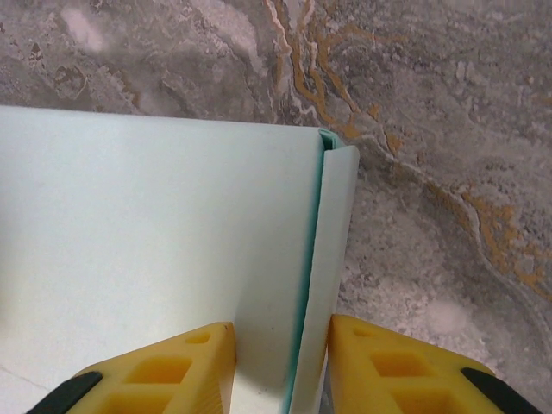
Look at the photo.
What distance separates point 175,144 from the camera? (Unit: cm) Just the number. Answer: 10
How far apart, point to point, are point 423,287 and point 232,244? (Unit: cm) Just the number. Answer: 7
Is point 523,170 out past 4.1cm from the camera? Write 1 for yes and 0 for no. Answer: 1
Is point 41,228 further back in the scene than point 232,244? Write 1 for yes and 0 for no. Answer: 1
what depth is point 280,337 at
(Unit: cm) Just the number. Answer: 9
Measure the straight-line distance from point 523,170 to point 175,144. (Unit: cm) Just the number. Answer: 10
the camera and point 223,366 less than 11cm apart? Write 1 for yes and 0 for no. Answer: 1
